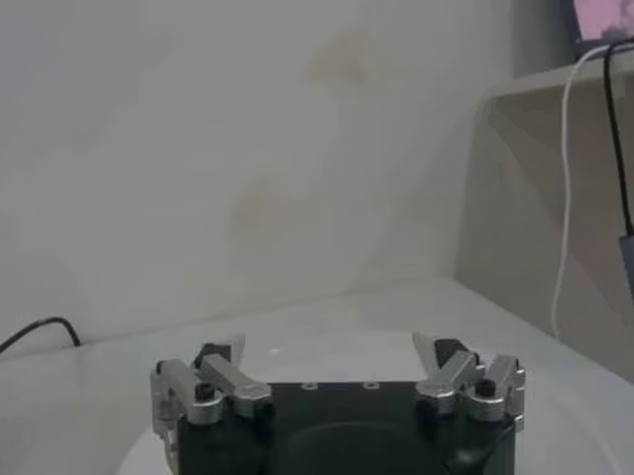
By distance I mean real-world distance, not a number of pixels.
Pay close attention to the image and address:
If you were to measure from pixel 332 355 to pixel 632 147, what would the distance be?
55.8 cm

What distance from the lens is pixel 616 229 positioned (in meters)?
0.660

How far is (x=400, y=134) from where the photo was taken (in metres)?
0.596

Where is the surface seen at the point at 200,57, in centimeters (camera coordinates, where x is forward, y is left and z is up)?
(52.9, 14.5, 22.4)

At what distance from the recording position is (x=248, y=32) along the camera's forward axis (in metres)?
0.533

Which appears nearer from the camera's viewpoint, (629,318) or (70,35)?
(70,35)

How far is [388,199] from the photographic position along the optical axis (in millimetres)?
612

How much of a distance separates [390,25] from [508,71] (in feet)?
0.600

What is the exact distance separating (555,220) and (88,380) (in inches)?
26.87

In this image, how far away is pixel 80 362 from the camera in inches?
20.15

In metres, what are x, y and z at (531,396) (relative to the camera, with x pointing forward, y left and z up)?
(0.316, -0.160, -0.119)

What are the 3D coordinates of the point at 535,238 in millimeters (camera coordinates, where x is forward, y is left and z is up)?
(665, -340, -1)

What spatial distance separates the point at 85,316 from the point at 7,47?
343 millimetres

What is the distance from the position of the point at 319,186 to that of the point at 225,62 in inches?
7.81

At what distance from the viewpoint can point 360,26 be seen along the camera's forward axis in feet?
1.825

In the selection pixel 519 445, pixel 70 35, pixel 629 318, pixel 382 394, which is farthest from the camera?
pixel 629 318

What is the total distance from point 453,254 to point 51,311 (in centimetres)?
57.6

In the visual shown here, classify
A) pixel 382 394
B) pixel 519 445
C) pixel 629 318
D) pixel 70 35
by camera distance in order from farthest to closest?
pixel 629 318, pixel 70 35, pixel 519 445, pixel 382 394

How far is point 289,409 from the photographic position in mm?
151

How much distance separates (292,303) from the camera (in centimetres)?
61.5

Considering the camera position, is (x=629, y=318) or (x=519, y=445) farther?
(x=629, y=318)

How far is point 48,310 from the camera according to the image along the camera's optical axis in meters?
0.558

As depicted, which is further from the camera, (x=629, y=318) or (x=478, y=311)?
(x=629, y=318)
